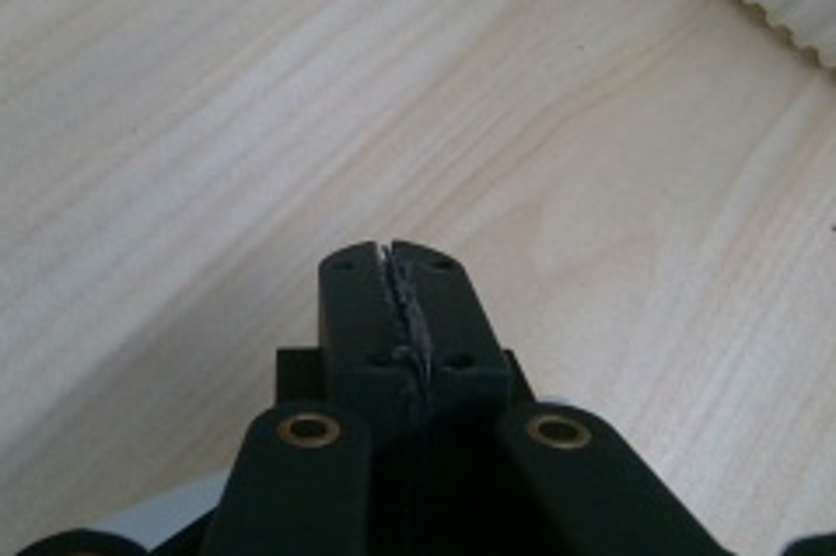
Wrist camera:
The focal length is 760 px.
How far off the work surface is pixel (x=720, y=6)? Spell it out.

Zero centimetres

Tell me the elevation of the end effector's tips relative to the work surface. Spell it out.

Two centimetres

